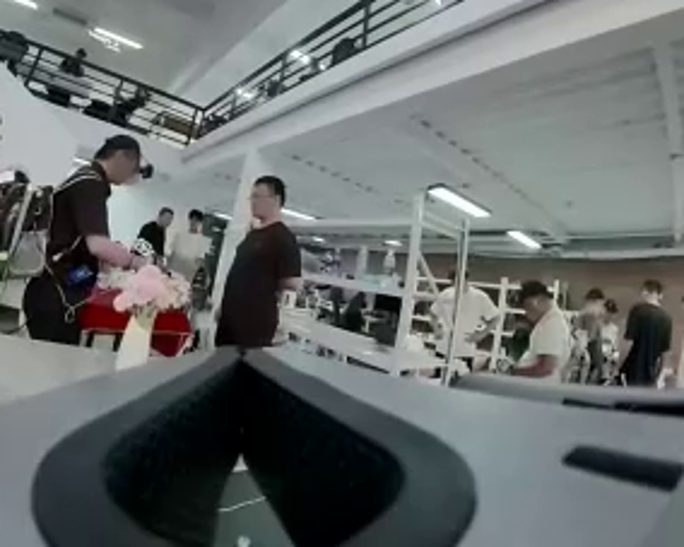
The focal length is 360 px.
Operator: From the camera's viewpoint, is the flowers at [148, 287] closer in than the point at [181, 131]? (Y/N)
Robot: Y
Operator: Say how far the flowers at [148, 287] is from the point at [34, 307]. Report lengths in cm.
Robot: Just about 115.6 centimetres.
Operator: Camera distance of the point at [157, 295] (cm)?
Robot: The point at [157, 295] sits about 80.1 centimetres away.
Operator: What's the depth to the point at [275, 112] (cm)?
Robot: The camera is 337.8 centimetres from the point at [275, 112].
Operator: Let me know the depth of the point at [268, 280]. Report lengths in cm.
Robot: Looks like 219.9 centimetres.
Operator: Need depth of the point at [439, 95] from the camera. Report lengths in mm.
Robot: Approximately 2253 millimetres.
